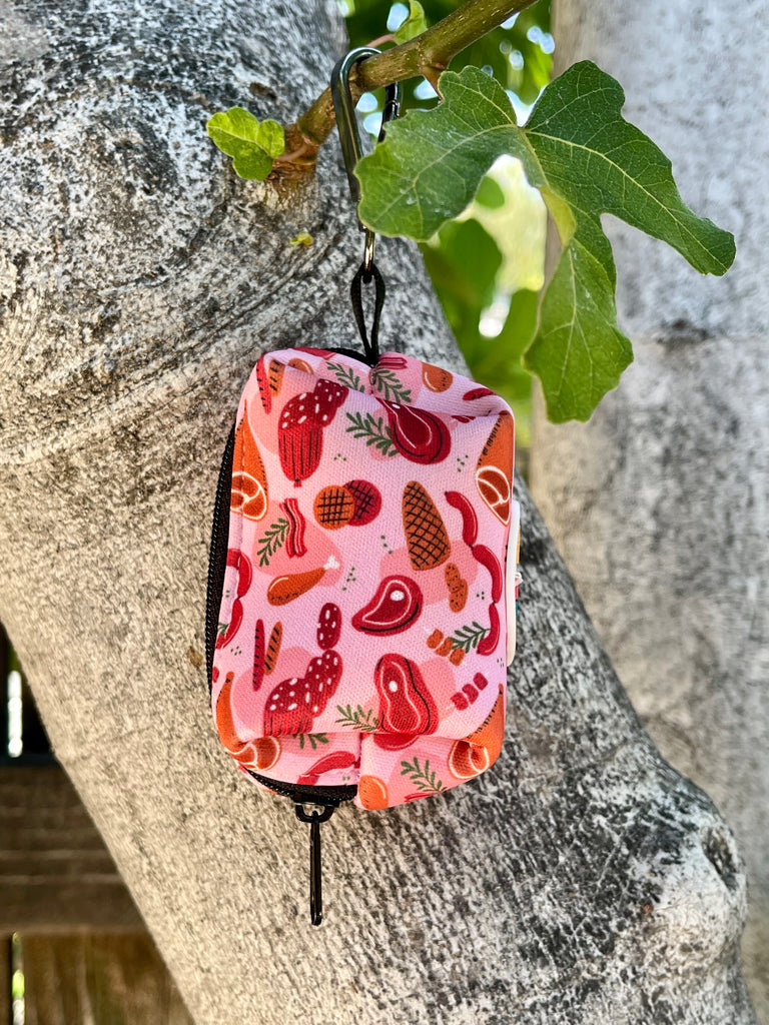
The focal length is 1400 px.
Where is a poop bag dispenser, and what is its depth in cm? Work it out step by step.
Location: (359, 581)
Edges: (316, 919), (353, 51)
Apparent size = √((353 − 316)² + (919 − 51)²) = 869 px
Actual size ≈ 17.3 cm
Depth = focal length × actual size ÷ apparent size = 1400 × 17.3 ÷ 869 = 27.9 cm
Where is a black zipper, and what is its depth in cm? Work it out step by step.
Location: (213, 612)
Edges: (229, 431), (320, 920)
Apparent size = √((320 − 229)² + (920 − 431)²) = 497 px
Actual size ≈ 10.1 cm
Depth = focal length × actual size ÷ apparent size = 1400 × 10.1 ÷ 497 = 28.5 cm
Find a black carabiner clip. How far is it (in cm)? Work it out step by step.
Location: (349, 166)
Edges: (355, 49), (371, 363)
Apparent size = √((371 − 355)² + (363 − 49)²) = 314 px
Actual size ≈ 6.4 cm
Depth = focal length × actual size ÷ apparent size = 1400 × 6.4 ÷ 314 = 28.5 cm
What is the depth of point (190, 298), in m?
0.290
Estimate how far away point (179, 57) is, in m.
0.295
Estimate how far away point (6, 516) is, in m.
0.301
